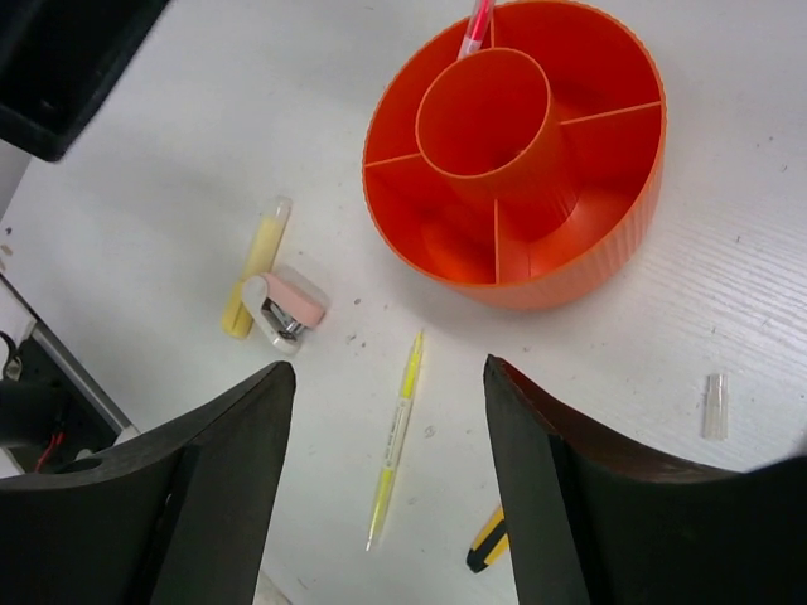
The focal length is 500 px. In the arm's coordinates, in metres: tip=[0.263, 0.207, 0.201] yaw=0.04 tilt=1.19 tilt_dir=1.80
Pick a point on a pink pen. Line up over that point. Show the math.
Pink pen: pixel (472, 34)
Where the gripper would land: (525, 407)
Offset right in the picture ≈ 0.011 m, after correcting for the viewing angle (in raw pixels, the point is left of the landing spot)
Offset up in the picture ≈ 0.182 m
Picture right, in the arm's axes = (cos(yaw), sin(yaw)) = (cos(0.04), sin(0.04)) = (0.999, 0.040)
Picture up, in the arm's axes = (-sin(yaw), cos(yaw)) = (-0.040, 0.999)
Move = offset right · picture right + offset up · picture up = 0.011 · (0.999, 0.040) + 0.182 · (-0.040, 0.999) = (0.004, 0.182) m
Target = tip + move = (0.263, 0.207) + (0.004, 0.182) = (0.267, 0.389) m
Length of the move = √(0.004² + 0.182²) = 0.182 m
Lined up to begin with (within 0.02 m)? 0.182 ≥ 0.02, so no
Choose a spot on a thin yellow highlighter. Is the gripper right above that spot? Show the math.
Thin yellow highlighter: pixel (412, 368)
Where the gripper would land: (525, 407)
Offset right in the picture ≈ -0.072 m
Offset up in the picture ≈ 0.029 m
Picture right, in the arm's axes = (cos(yaw), sin(yaw)) = (cos(0.04), sin(0.04)) = (0.999, 0.040)
Picture up, in the arm's axes = (-sin(yaw), cos(yaw)) = (-0.040, 0.999)
Move = offset right · picture right + offset up · picture up = -0.072 · (0.999, 0.040) + 0.029 · (-0.040, 0.999) = (-0.073, 0.026) m
Target = tip + move = (0.263, 0.207) + (-0.073, 0.026) = (0.190, 0.233) m
Length of the move = √((-0.073)² + 0.026²) = 0.077 m
Lined up (within 0.02 m)? 0.077 ≥ 0.02, so no
